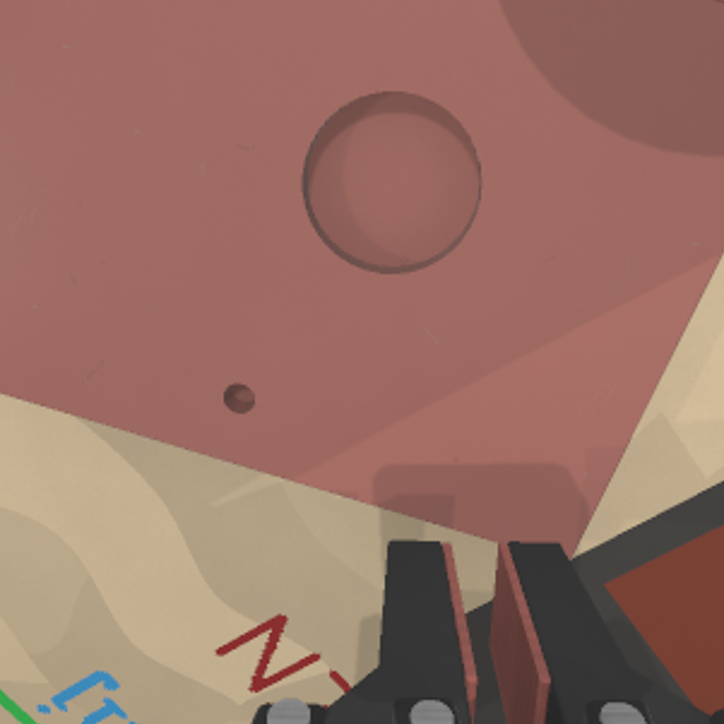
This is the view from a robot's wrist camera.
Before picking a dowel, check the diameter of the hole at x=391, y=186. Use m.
~0.03 m
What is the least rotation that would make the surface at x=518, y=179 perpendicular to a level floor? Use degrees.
~90 degrees
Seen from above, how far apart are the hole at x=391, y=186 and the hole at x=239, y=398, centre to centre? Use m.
~0.05 m
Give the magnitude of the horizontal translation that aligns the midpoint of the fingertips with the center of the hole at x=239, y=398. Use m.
~0.05 m
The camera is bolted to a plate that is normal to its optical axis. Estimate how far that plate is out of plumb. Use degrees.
~68 degrees
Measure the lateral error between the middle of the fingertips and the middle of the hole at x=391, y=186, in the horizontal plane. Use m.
~0.06 m
